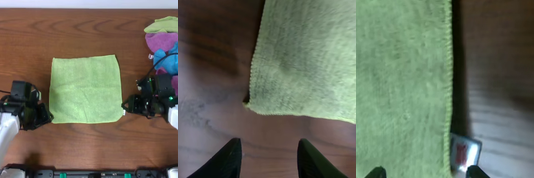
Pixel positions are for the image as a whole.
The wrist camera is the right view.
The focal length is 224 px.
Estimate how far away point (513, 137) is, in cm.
12.2
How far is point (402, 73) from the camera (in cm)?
14.8
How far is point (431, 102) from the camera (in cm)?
13.9
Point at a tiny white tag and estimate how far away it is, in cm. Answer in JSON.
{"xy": [464, 150], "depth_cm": 14.0}
